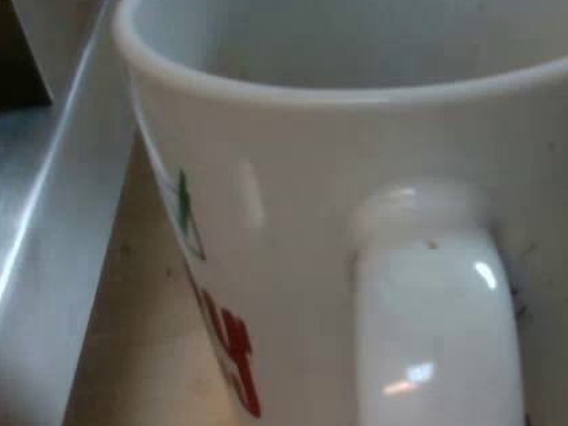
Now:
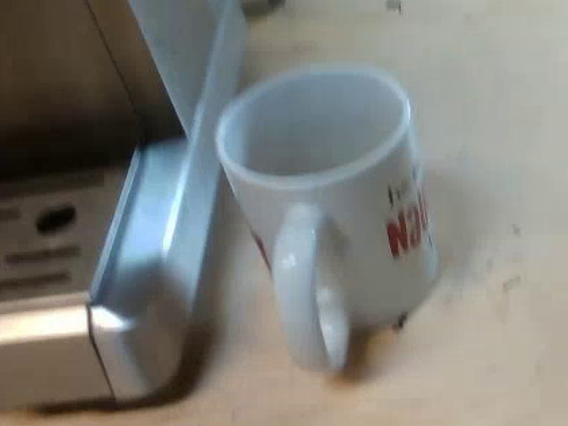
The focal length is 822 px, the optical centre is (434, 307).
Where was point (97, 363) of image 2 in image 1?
out of view
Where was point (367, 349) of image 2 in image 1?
out of view
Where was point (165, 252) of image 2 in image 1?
out of view
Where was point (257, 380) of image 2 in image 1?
out of view
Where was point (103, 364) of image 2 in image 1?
out of view
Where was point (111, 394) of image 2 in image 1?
out of view
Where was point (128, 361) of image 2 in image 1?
out of view
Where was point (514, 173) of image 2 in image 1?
out of view
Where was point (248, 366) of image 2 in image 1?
out of view
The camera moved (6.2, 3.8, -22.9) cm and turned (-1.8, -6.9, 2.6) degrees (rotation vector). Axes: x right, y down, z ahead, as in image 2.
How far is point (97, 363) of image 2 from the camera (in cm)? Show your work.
Same point in image 1: out of view, so can't triangulate
Estimated depth ≈ 34.9 cm
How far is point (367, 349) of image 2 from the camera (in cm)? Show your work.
Same point in image 1: out of view, so can't triangulate
Estimated depth ≈ 38.4 cm
